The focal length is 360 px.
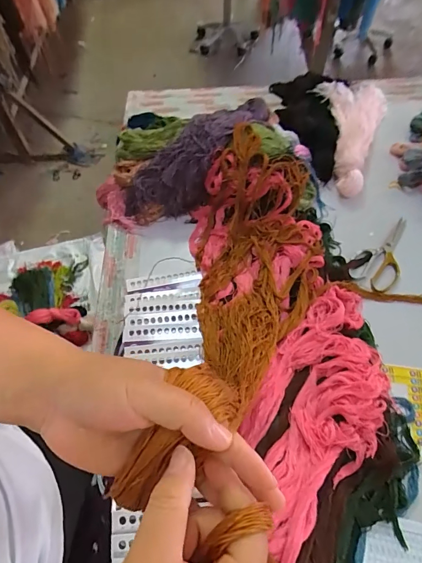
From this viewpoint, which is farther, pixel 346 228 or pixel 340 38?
pixel 340 38

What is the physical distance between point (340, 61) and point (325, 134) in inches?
62.21

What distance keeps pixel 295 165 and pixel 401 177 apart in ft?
1.089

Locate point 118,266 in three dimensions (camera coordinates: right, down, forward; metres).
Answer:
(-0.209, -0.034, 0.818)

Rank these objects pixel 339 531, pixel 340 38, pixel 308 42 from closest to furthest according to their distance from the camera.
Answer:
pixel 339 531 → pixel 308 42 → pixel 340 38

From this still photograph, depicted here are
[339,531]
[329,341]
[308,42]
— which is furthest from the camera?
[308,42]

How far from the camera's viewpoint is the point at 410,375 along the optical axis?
67.3 centimetres

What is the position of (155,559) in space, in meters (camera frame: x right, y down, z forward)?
(-0.026, 0.131, 0.170)

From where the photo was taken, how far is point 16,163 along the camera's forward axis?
1.732 metres

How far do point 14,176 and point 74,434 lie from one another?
1.819 metres

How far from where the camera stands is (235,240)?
81.3cm

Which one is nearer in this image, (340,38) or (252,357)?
(252,357)

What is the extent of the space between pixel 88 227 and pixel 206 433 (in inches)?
58.89

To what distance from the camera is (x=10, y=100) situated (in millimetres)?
1503

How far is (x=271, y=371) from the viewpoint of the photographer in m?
0.646

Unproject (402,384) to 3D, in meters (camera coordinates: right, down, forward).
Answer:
(0.351, 0.189, 0.665)

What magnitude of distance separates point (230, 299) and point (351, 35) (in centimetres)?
196.6

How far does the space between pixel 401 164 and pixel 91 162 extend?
136.9cm

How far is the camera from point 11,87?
4.806 feet

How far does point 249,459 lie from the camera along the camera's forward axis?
8.10 inches

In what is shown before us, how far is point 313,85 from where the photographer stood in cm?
106.1

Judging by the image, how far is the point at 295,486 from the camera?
0.524 metres
